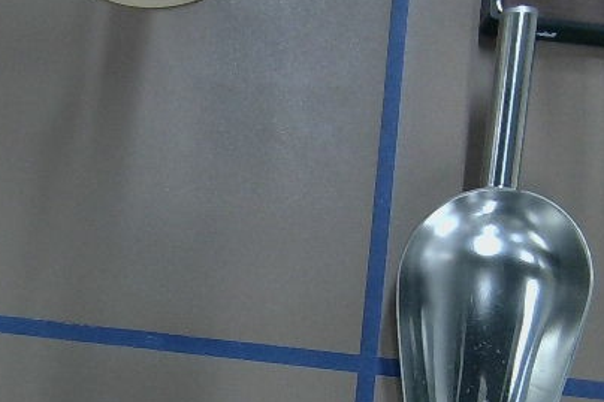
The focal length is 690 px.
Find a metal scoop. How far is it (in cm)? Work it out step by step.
Position in the image: (494, 290)
Edges: (425, 222), (589, 258)
Span in the image = √((589 - 425)² + (258 - 222)²) = 168 px
Physical span ≈ 8.1 cm
Depth = focal length · physical span / span in the image = 690 · 8.1 / 168 = 33.3 cm
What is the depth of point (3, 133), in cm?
40.9
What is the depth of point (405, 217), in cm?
39.7
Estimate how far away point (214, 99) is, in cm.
40.9
